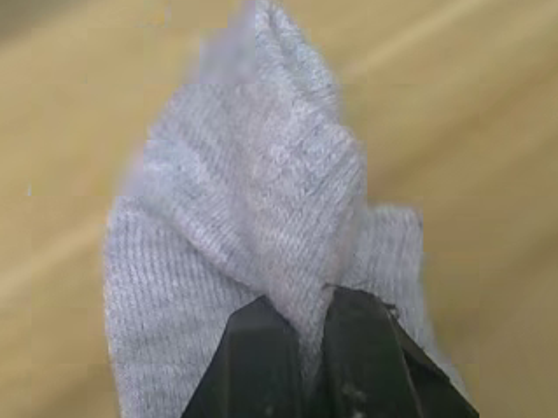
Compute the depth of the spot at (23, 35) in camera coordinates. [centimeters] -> It's roughly 19.6 cm from the lens.
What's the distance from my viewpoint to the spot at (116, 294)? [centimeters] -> I'd estimate 10.9 cm.
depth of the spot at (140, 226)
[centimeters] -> 11.3 cm or so.
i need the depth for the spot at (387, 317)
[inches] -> Close to 3.2 in.
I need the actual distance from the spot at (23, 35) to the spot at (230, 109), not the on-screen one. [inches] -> Best guess: 4.3 in.
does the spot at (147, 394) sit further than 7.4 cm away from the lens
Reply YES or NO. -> YES.
